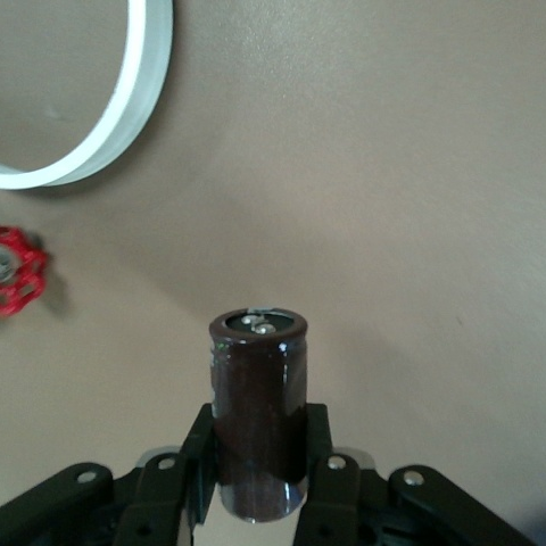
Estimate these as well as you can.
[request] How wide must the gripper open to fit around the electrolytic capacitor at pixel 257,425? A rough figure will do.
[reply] 3 centimeters
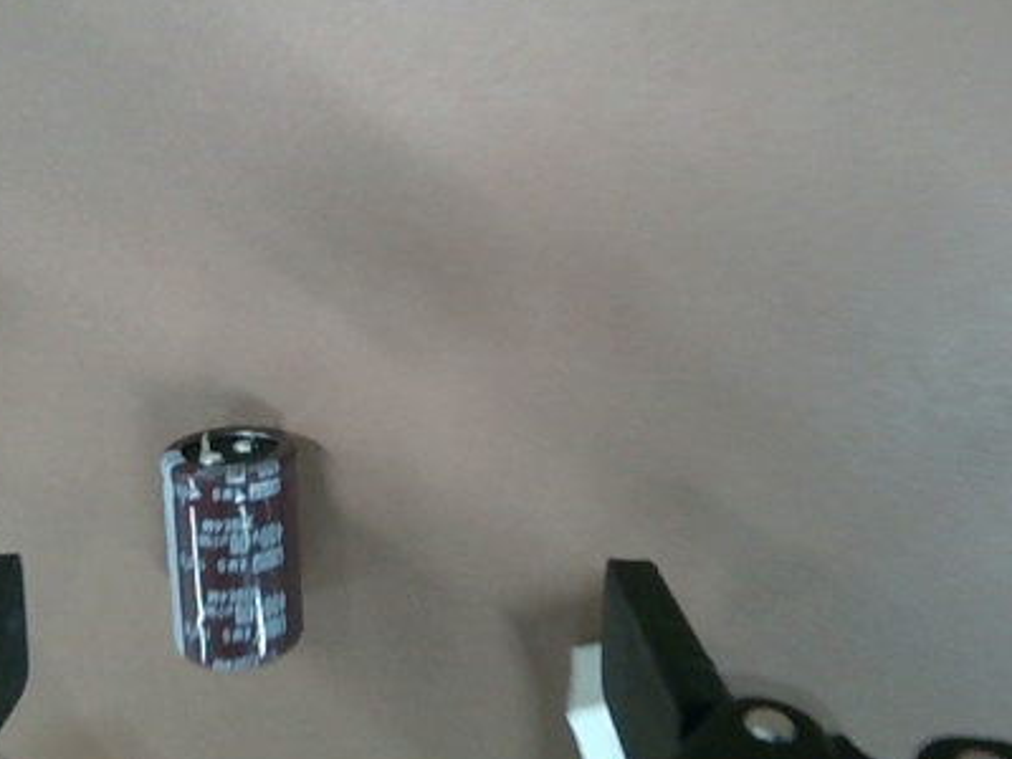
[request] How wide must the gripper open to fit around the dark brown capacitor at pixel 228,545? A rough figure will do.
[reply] 3 centimeters
